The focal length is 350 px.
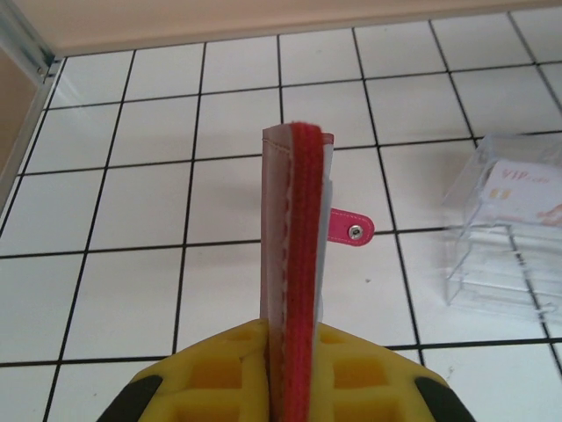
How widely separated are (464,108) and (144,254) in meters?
0.371

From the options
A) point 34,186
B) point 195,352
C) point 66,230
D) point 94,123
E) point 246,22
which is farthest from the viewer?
point 246,22

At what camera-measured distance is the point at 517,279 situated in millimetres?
290

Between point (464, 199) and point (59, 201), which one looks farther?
point (59, 201)

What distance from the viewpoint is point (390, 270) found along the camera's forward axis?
304 millimetres

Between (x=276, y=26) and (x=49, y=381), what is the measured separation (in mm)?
484

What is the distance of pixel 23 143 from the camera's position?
1.375 ft

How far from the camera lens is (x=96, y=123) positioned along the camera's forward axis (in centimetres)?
42.0

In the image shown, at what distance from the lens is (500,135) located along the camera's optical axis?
0.357 m

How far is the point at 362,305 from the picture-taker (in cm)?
29.3

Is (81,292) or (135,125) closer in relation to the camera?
(81,292)

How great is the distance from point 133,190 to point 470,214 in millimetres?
336

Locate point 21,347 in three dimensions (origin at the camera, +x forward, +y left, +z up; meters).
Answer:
(0.301, 0.226, -0.118)

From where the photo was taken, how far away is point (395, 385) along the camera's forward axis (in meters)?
0.063

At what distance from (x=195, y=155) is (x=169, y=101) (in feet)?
0.312

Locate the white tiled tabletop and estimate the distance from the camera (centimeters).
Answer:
(123,220), 35.2 centimeters

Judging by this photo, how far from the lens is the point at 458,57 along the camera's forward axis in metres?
0.416

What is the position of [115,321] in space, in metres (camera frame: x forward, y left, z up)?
(0.305, 0.145, -0.096)
